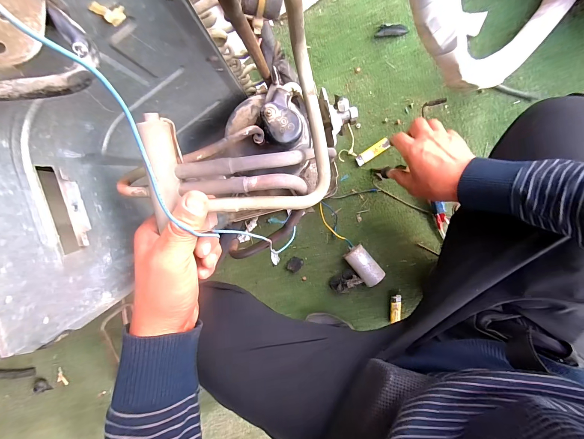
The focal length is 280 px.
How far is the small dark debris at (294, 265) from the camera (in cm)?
67.6
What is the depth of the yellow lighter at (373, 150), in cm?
63.2
